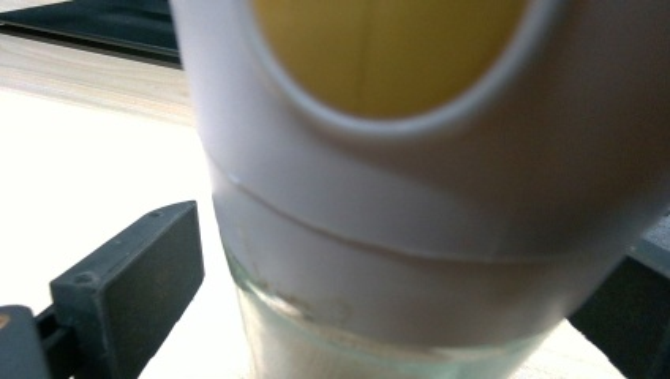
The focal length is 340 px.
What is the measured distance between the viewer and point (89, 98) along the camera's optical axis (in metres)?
0.327

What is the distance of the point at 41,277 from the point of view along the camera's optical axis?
0.167 metres

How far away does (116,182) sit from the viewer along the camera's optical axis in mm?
229

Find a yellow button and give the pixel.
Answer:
(389,52)

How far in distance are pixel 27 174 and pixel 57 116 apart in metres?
0.092

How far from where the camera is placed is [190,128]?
296 mm

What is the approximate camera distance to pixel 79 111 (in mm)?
306

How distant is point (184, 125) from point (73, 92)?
0.135 m

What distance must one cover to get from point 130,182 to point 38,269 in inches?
2.97

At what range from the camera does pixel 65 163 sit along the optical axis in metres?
0.242

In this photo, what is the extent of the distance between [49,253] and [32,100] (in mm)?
218

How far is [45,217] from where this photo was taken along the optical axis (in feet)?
0.653

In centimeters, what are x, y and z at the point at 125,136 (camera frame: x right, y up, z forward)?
(-17.0, 4.3, 27.8)

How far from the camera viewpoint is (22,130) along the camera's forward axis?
0.890 ft

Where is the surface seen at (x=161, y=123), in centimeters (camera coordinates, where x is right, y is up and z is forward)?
(-15.1, 5.7, 30.0)
